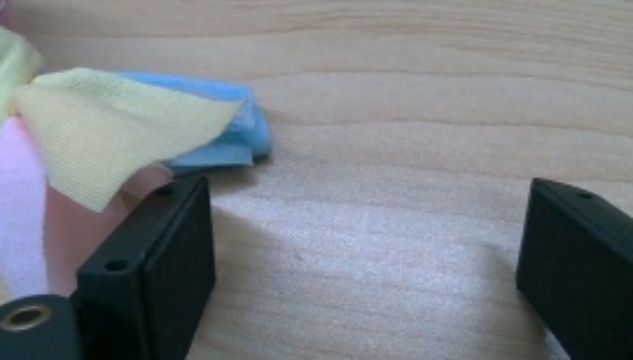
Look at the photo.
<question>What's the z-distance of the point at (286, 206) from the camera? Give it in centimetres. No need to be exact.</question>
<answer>11 centimetres.</answer>
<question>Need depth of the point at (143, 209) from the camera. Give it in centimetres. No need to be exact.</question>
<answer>8 centimetres.</answer>
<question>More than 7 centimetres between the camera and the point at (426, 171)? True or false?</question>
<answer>True.</answer>
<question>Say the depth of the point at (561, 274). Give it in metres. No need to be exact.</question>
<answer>0.08 metres.</answer>
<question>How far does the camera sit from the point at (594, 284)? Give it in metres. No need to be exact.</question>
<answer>0.07 metres.</answer>
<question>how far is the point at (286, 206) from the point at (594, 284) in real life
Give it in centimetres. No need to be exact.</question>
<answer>6 centimetres.</answer>
